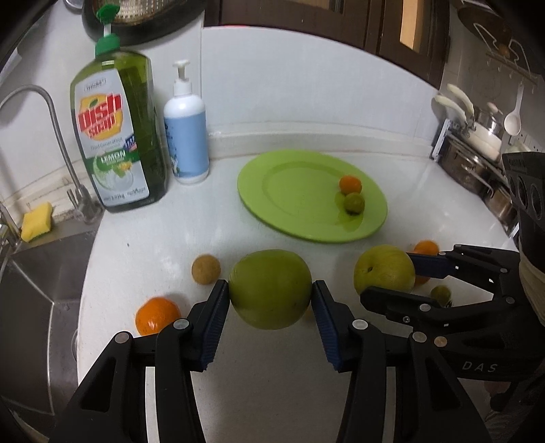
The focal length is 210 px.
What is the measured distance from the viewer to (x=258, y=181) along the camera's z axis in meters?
0.294

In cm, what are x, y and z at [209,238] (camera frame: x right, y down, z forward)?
(-7.0, 0.8, 23.3)

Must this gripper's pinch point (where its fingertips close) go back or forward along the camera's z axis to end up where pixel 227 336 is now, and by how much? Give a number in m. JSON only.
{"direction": "forward", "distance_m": 0.028}

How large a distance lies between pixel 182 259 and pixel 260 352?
0.408ft

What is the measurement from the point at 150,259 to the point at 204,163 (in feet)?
0.541

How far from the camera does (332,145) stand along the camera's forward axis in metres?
0.424

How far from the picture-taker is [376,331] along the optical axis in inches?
2.77

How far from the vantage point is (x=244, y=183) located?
280 millimetres

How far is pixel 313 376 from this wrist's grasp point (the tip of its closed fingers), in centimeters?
9.0

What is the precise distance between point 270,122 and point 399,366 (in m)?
0.407

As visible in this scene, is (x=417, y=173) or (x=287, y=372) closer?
(x=287, y=372)

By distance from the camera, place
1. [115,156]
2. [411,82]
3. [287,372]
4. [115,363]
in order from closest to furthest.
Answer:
[115,363] → [287,372] → [115,156] → [411,82]

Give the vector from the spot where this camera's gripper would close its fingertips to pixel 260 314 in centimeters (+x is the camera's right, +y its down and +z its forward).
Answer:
(-0.5, 0.7, -3.0)

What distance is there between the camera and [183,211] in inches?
10.38

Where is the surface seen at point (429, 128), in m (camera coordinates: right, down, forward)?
(0.523, -0.338, 0.477)

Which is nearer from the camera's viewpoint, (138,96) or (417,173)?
(138,96)

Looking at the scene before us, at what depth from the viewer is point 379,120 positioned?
420 millimetres

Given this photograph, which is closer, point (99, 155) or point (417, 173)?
point (99, 155)

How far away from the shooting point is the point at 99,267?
0.186 m

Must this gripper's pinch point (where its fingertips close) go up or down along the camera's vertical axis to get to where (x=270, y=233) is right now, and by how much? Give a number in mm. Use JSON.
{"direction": "up", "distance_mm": 32}

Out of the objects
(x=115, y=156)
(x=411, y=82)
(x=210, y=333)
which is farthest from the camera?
(x=411, y=82)

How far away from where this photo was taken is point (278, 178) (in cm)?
32.1

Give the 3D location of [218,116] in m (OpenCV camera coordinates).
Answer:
(-0.091, -0.204, 0.325)

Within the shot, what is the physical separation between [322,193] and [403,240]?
140 mm

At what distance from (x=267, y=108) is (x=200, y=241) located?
27.5 cm

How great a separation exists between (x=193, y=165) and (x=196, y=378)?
0.877 ft

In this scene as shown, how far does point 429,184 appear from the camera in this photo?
40.0 cm
